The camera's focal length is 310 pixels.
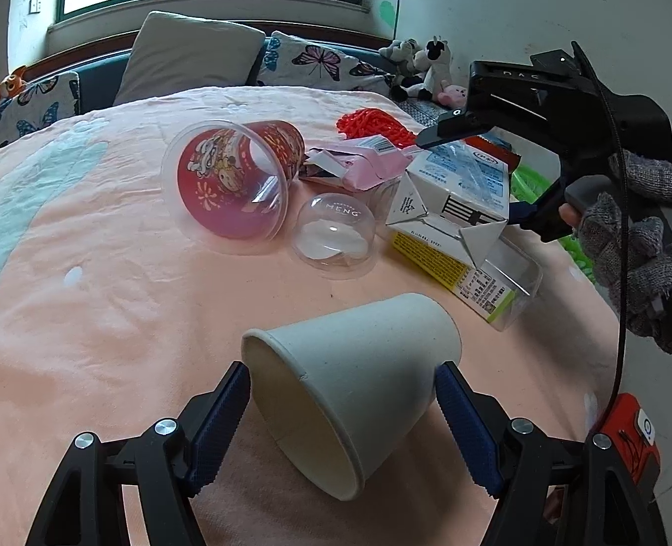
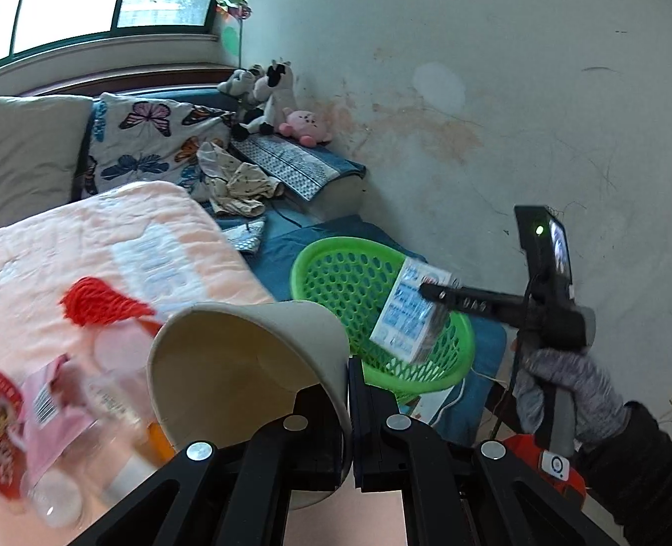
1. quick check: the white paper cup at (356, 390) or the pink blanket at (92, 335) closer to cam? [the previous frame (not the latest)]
The white paper cup
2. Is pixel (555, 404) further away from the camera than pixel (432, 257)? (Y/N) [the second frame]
N
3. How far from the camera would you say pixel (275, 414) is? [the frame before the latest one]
12.5 centimetres
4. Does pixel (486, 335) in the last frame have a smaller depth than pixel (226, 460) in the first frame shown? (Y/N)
N
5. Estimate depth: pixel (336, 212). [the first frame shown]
22.2 centimetres
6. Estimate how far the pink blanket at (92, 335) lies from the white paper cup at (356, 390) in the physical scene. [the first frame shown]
16.0 centimetres
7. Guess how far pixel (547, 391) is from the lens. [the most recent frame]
19.2 centimetres
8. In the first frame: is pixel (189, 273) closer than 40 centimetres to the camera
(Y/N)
Y
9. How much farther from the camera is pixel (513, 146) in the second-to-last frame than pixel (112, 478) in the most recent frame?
90.0 centimetres
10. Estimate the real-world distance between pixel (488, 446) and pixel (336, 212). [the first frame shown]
18.7 centimetres
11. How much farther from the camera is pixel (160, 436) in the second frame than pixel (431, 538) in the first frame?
8.5 centimetres
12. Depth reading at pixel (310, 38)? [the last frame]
105.8 centimetres
